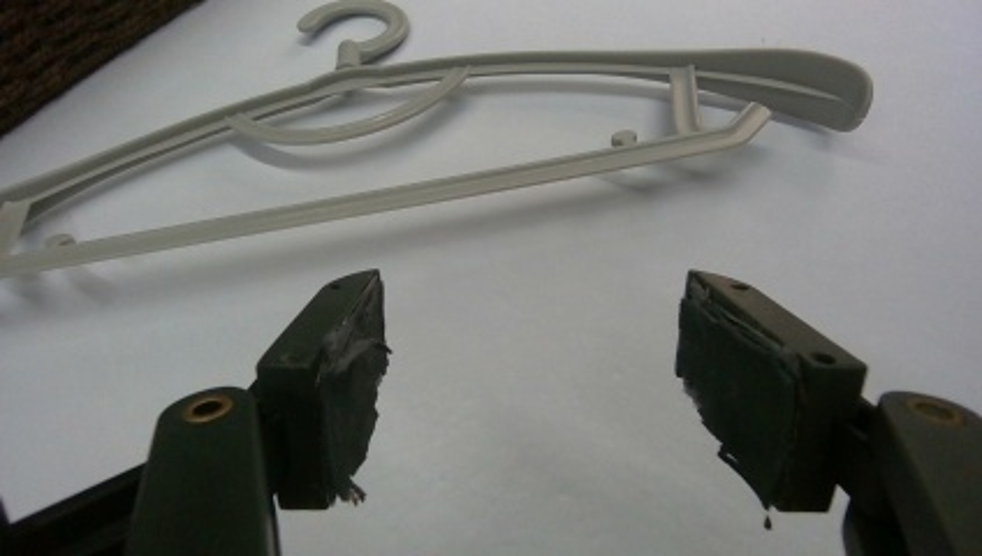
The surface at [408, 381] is 0.000 m above the table.
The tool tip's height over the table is 0.065 m.
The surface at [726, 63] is 0.020 m above the table.
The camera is 0.164 m above the table.
